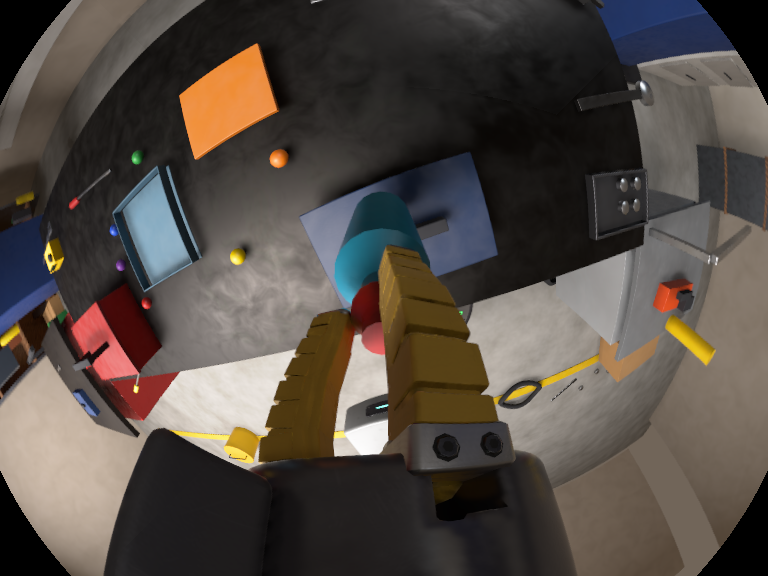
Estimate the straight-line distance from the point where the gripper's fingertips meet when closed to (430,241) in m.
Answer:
0.25

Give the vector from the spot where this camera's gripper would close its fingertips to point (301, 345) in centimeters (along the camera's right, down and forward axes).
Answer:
(-4.0, 1.5, -2.0)

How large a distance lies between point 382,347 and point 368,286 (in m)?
0.03

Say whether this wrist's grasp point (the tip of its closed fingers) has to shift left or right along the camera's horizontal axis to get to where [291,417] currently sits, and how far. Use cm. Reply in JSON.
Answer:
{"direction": "left", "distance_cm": 3.4}

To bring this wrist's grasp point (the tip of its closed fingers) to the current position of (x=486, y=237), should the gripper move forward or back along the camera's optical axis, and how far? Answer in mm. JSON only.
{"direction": "forward", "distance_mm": 226}

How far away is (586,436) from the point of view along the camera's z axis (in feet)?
7.82

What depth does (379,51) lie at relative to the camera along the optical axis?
0.30 m

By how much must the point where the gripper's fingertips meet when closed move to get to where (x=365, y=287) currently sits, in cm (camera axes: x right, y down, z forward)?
(-0.9, -1.4, -0.6)

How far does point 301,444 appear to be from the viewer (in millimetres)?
74

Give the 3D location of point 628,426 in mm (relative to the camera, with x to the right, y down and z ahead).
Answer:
(4331, 2453, 2557)

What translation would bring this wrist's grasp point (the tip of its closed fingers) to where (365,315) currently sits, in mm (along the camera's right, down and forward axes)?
(-8, 0, -15)

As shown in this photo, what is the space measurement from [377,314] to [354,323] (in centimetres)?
1.9

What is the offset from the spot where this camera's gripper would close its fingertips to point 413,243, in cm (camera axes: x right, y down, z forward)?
(2.0, -4.3, 2.3)

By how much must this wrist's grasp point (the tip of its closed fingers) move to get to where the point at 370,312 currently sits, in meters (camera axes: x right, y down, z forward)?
(-0.006, -0.002, -0.016)

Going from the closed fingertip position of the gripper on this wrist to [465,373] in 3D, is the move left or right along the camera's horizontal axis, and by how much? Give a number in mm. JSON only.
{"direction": "right", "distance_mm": 17}

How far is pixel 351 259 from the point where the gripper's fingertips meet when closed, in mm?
43

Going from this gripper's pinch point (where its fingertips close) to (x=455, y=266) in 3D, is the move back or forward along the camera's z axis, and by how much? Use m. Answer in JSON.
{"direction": "forward", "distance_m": 0.246}

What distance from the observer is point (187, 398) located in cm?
190.2

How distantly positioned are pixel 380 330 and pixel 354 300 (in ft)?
0.08

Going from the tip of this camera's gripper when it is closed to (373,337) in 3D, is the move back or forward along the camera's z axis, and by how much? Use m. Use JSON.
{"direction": "back", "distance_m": 0.019}
